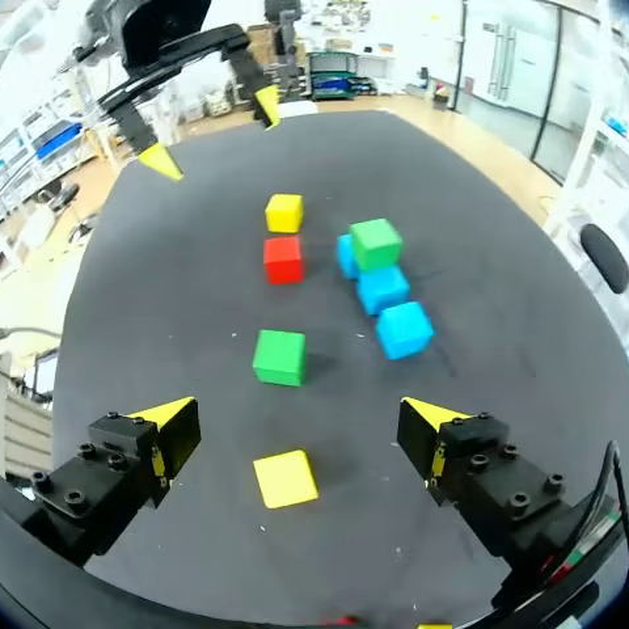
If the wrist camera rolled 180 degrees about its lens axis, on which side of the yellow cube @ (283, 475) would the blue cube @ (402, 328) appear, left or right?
left
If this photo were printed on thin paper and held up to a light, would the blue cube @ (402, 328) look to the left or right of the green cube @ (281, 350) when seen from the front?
right
